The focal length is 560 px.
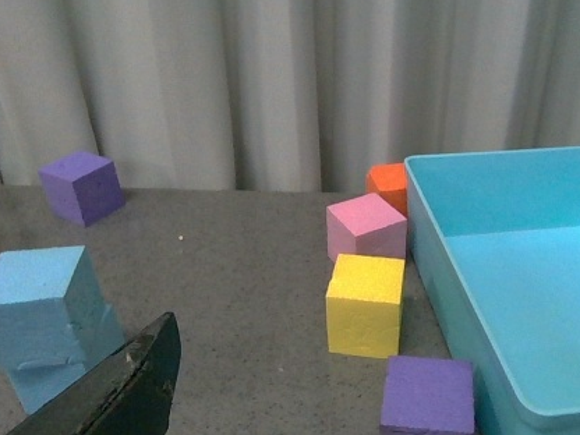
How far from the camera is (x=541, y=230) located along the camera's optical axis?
599 millimetres

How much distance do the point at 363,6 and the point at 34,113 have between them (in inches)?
16.52

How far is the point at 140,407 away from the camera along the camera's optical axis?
0.290 ft

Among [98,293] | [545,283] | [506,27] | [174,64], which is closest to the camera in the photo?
[98,293]

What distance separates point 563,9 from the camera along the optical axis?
0.600m

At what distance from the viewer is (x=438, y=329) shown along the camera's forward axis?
485 mm

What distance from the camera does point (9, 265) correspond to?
0.406 metres

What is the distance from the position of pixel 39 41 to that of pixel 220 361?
0.439 meters

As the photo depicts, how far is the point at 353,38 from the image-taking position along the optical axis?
2.100 ft

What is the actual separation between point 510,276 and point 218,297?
11.36 inches

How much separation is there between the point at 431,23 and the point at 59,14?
0.430 metres

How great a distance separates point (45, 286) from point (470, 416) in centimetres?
28.6

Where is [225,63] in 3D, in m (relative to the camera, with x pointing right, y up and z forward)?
(-0.076, 0.184, 0.670)

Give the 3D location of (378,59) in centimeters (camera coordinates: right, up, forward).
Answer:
(10.2, 18.3, 63.0)

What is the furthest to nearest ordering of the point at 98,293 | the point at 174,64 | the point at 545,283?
the point at 174,64 → the point at 545,283 → the point at 98,293

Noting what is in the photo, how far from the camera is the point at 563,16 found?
604 millimetres

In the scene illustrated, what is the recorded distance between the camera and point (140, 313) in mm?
534

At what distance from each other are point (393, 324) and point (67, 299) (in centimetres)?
23.7

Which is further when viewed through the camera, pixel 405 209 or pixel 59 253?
pixel 405 209

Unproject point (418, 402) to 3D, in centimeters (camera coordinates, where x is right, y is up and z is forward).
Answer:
(8.2, -11.7, 34.8)

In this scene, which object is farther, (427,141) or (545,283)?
(427,141)

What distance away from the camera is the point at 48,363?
0.403m

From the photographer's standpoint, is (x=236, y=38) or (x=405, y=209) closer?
(x=405, y=209)
